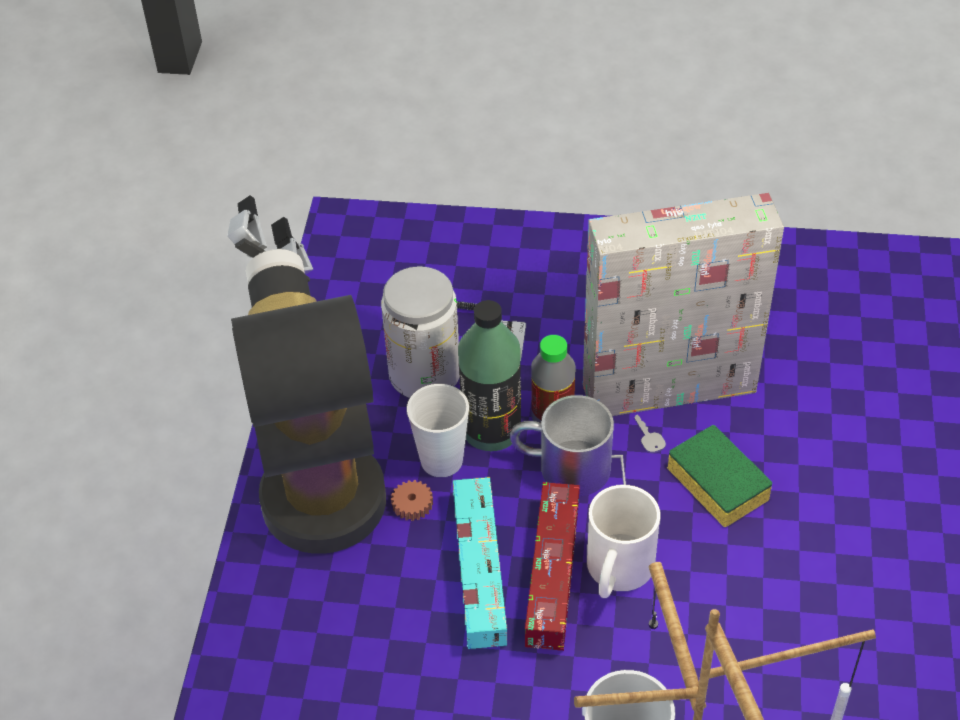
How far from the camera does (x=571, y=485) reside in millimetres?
1774

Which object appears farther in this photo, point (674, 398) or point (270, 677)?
point (674, 398)

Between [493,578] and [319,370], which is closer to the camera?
[319,370]

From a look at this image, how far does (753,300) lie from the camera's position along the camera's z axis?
5.810 ft

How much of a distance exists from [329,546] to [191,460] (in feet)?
3.731

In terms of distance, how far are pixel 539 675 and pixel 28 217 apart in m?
1.966

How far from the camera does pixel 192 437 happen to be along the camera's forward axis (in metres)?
2.873

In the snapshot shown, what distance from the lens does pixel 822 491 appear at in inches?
71.16

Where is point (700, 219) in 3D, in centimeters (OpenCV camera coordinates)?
(23.5, -15.0, 169.8)

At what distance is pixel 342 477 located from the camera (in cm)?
173.0

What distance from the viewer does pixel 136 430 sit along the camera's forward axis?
2.887 meters

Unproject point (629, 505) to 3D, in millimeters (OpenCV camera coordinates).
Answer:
(162, 158, 1728)

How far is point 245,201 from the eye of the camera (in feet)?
6.034

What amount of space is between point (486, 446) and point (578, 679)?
314 mm

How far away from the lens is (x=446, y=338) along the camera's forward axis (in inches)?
72.29

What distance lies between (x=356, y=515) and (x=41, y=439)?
1.297 m

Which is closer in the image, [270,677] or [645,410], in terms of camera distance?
[270,677]

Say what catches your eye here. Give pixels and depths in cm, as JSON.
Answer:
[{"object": "bottle", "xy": [551, 375], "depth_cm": 180.3}, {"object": "sponge", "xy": [719, 475], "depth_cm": 178.4}]
